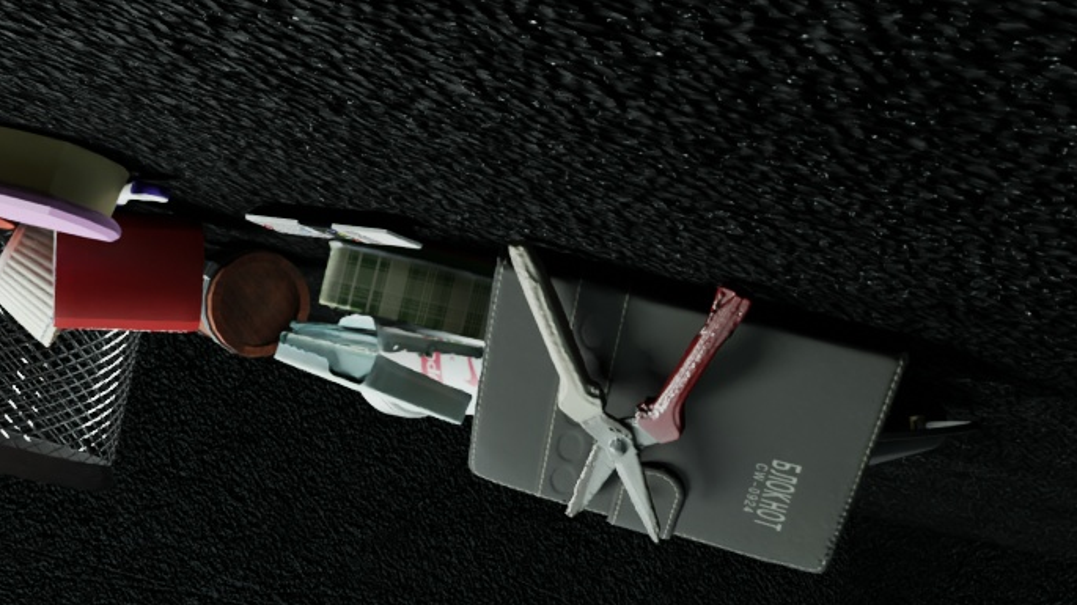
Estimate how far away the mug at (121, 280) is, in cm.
99.3
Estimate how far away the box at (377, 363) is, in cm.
88.4
